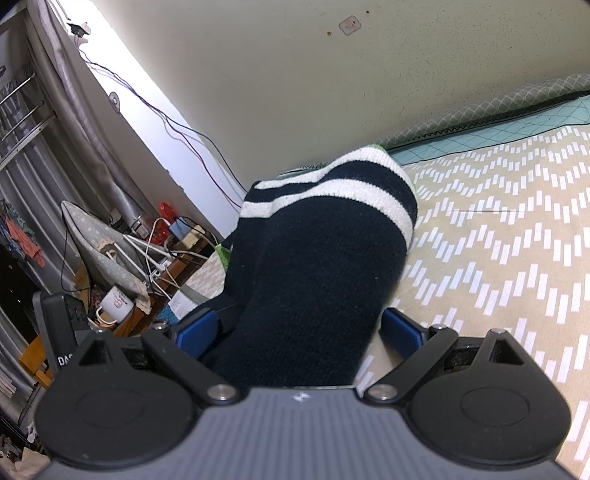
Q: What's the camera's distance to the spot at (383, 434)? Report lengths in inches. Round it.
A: 2 in
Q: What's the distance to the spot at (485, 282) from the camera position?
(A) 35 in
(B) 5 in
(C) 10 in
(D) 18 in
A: B
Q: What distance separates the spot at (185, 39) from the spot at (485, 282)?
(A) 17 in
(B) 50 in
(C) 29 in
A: C
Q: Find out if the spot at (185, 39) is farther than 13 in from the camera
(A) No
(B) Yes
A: B
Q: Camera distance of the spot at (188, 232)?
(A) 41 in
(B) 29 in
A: B
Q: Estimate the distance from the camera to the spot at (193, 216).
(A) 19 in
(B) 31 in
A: B
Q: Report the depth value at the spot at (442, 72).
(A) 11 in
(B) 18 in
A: A
